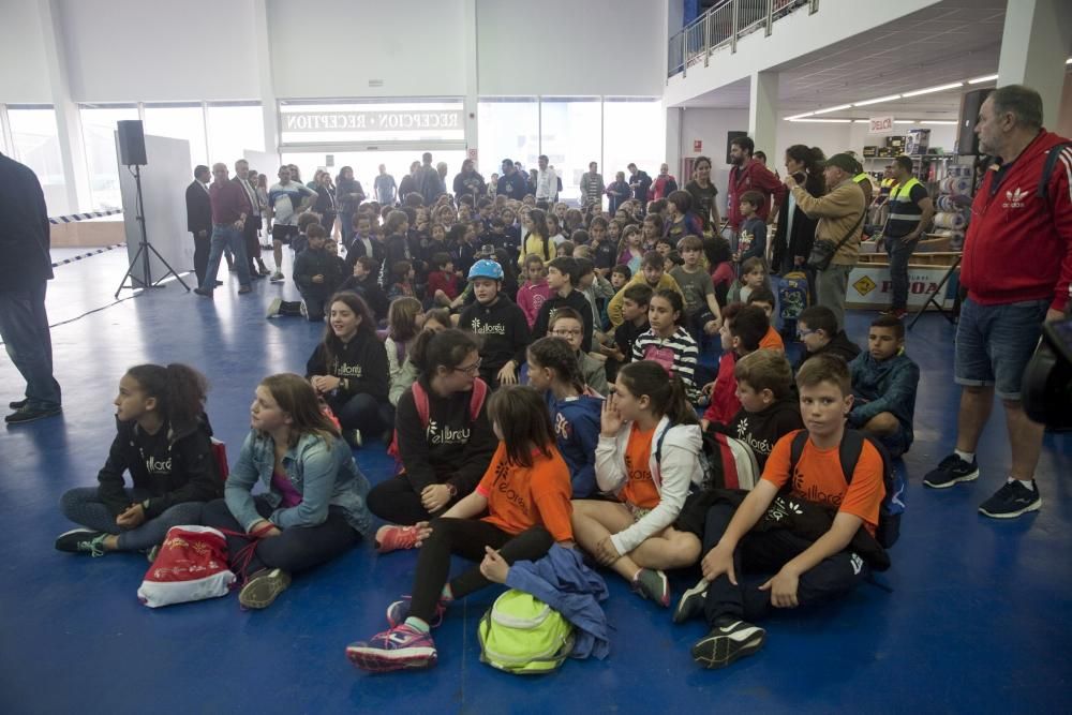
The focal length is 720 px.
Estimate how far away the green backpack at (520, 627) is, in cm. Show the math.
Endpoints: (478, 631), (573, 631)
Actual size ≈ 30.9 cm
Size in pixels = 573 − 478 = 95 px
Depth = focal length × actual size / size in pixels = 720 × 30.9 / 95 = 234.2 cm
